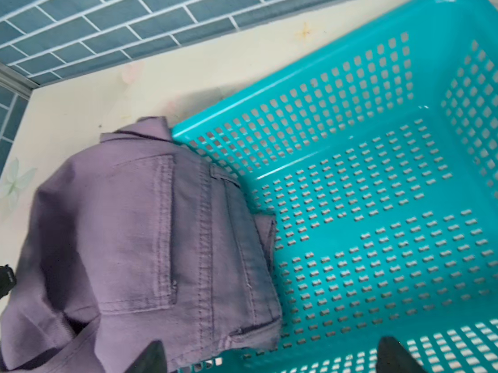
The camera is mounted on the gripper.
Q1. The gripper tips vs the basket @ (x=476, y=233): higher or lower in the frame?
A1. lower

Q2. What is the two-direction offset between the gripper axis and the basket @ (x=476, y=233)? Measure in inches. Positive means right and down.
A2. +7.3, +2.8

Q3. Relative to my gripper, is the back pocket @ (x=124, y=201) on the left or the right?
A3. left

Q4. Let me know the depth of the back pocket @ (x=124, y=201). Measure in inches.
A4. 10.5

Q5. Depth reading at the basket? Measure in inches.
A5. 10.4

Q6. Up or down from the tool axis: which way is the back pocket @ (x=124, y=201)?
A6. down

